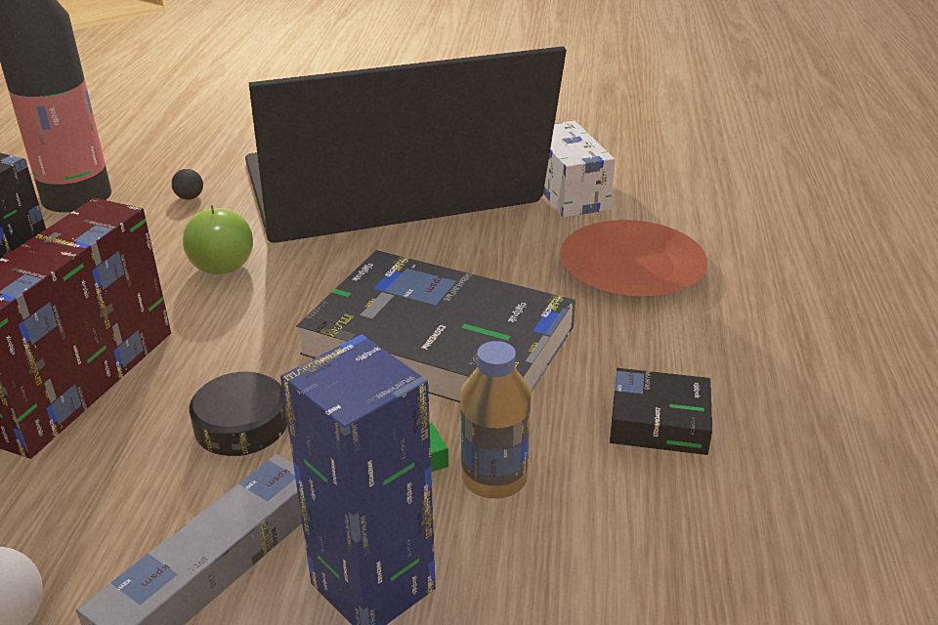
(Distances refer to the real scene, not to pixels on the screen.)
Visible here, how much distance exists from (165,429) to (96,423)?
6.7 centimetres

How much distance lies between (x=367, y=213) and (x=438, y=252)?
0.103m

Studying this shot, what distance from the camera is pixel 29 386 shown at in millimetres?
828

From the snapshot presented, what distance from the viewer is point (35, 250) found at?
85.4cm

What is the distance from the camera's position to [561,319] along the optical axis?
3.150ft

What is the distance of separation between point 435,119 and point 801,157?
0.563 m

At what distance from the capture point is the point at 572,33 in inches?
69.83

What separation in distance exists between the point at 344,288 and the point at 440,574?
1.204ft

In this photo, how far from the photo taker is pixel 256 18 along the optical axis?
1855 millimetres

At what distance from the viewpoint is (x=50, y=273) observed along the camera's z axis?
32.40 inches

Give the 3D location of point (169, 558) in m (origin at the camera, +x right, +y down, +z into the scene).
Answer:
(-0.221, 0.182, 0.709)

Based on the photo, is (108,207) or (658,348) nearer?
(108,207)

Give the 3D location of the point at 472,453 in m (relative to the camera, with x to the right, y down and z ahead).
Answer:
(0.003, 0.116, 0.789)

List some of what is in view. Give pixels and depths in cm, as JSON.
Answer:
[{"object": "laptop", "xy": [403, 142], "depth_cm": 110.0}, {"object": "book", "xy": [439, 319], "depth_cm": 96.1}]

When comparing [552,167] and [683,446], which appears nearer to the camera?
[683,446]

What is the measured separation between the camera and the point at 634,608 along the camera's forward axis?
715 mm

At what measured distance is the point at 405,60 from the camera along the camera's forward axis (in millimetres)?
1664

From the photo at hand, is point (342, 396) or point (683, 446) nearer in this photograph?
point (342, 396)
